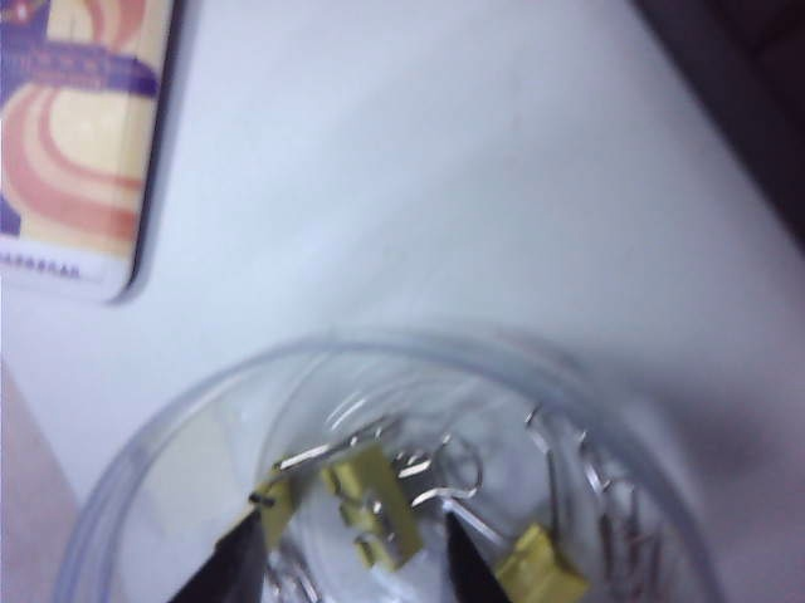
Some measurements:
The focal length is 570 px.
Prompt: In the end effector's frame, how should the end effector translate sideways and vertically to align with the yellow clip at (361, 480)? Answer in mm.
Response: left by 3 mm; down by 21 mm

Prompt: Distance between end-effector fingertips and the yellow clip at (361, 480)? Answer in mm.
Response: 34 mm

